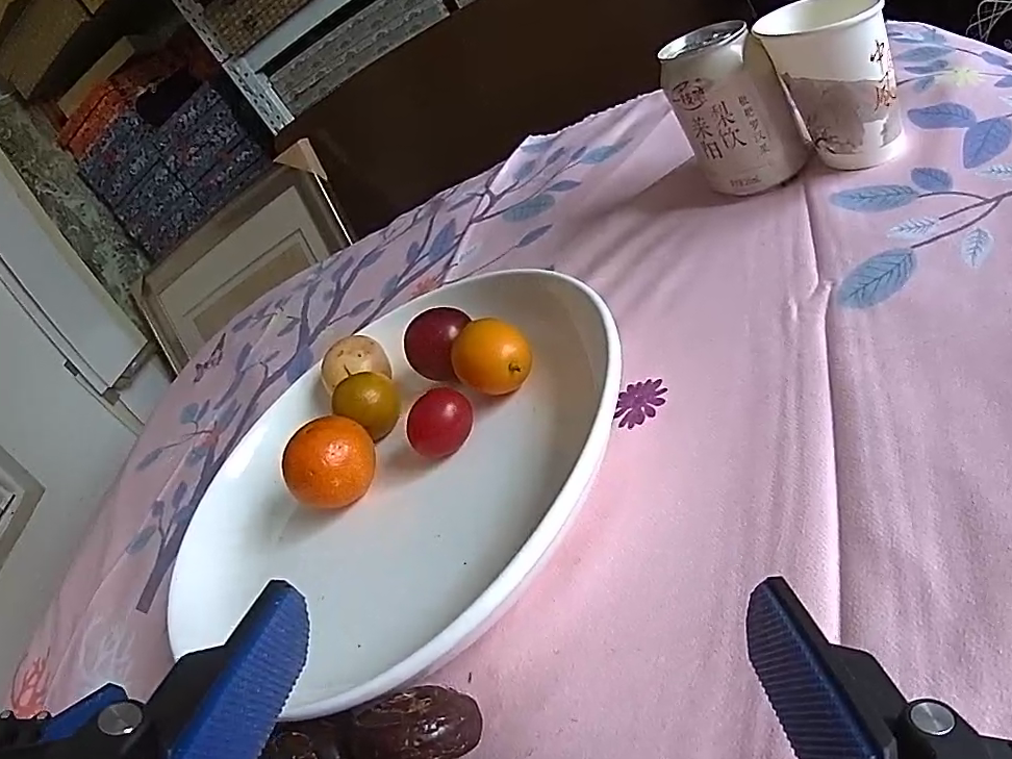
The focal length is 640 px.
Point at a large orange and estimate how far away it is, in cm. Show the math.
Pixel: (326, 455)
Edges: (328, 416), (328, 508)
Span in the image = 508 - 416 = 92 px
Real span ≈ 4.4 cm
Depth = focal length · real span / span in the image = 640 · 4.4 / 92 = 30.6 cm
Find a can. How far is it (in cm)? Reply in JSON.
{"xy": [719, 79], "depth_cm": 28.8}
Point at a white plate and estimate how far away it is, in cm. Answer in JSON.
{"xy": [407, 573], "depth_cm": 25.6}
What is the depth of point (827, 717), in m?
0.077
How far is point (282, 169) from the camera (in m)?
1.157
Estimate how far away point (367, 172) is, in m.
1.184
